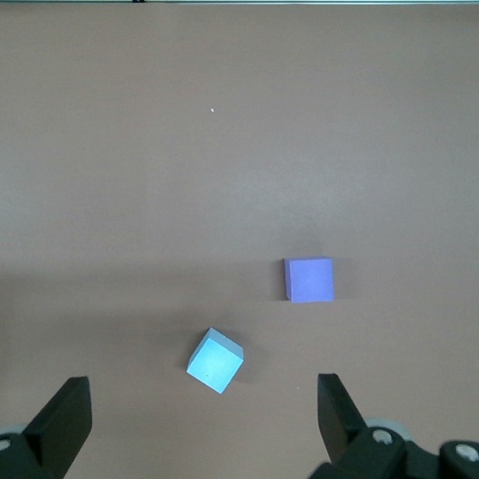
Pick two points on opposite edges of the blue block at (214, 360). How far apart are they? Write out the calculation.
True span ≈ 6.5 cm
Edges: (196, 348), (235, 373)
Span in the image = √((235 - 196)² + (373 - 348)²) = 46 px
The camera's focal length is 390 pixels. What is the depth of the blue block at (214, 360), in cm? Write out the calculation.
Depth = focal length × true span / span in the image = 390 × 6.5 / 46 = 55.1 cm
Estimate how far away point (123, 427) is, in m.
0.61
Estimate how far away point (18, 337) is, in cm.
60.6
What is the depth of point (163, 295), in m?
0.60
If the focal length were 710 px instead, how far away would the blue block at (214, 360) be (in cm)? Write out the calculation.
Depth = focal length × true span / span in the image = 710 × 6.5 / 46 = 100.3 cm
